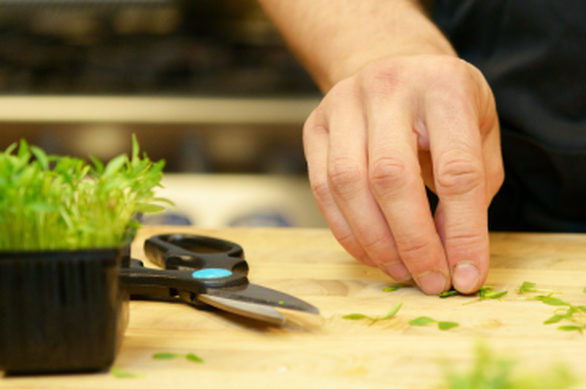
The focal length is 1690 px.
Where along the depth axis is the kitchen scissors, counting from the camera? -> Approx. 98.5 centimetres
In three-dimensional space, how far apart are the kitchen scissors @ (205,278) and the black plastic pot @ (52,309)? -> Approx. 15.8 centimetres
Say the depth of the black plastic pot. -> Approx. 83.5 centimetres
